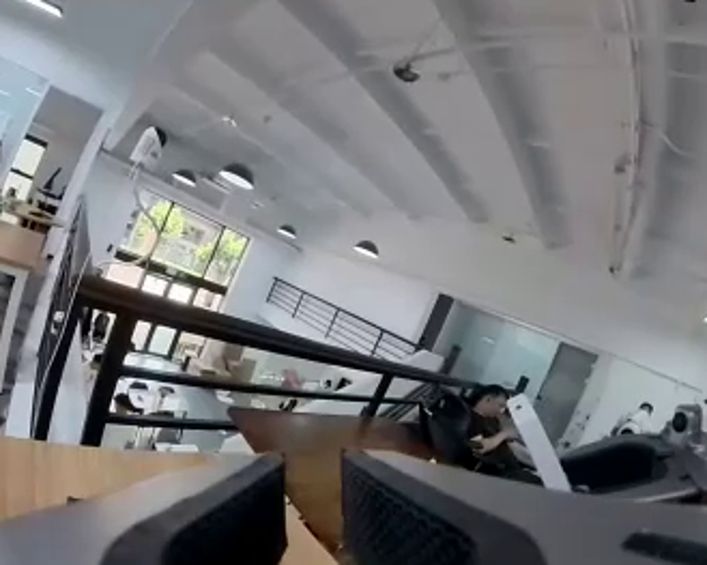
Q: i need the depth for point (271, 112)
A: 175in
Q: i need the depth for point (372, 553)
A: 3in
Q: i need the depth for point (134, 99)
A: 99in
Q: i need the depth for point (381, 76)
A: 133in
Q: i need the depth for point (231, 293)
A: 263in
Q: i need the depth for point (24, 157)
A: 118in
